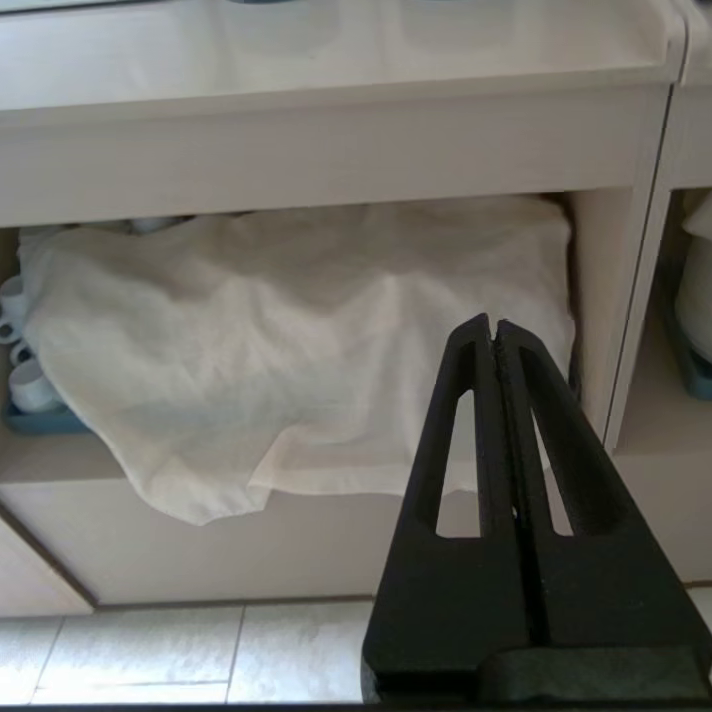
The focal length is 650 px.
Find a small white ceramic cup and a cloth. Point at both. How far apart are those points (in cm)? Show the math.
Small white ceramic cup: at (33, 393), depth ≈ 88.7 cm
Cloth: at (238, 333), depth ≈ 81.1 cm
Difference across the image ≈ 31.9 cm
Depth difference = 88.7 - 81.1 = 7.6 cm
Total distance = √(difference across the image² + depth difference²) = √(31.9² + 7.6²) = 32.8 cm
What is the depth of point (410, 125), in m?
0.52
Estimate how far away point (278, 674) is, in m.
1.05
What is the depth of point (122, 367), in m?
0.84
